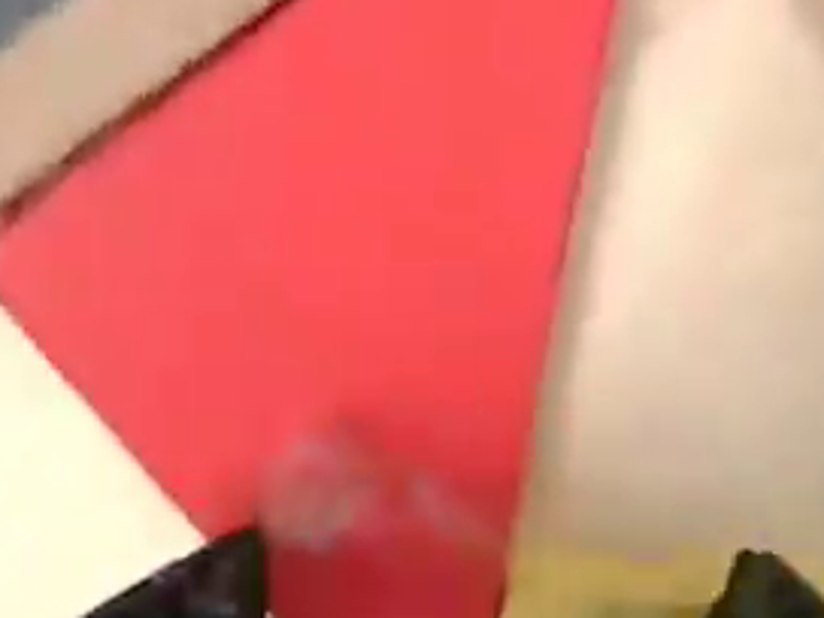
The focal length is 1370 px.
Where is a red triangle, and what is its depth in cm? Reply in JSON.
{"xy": [313, 252], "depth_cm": 12.1}
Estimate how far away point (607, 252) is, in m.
0.13
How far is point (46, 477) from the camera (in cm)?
12.9
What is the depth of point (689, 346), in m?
0.13
